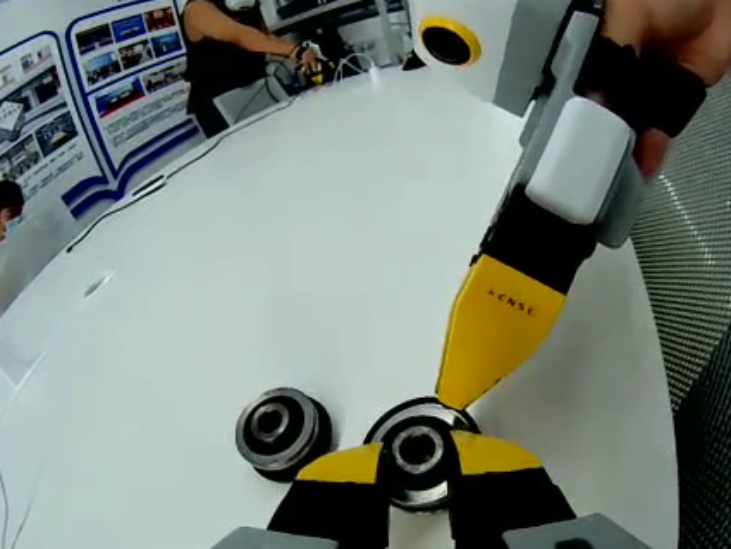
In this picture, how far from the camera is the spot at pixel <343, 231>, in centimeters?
about 31.1 cm
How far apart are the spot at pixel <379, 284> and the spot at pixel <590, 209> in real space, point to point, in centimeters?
about 16.9 cm
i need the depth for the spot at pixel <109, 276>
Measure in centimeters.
about 43.0 cm
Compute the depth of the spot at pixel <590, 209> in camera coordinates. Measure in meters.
about 0.079 m
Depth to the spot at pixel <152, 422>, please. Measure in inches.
about 7.7 in
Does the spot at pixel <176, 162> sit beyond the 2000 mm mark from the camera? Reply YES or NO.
NO
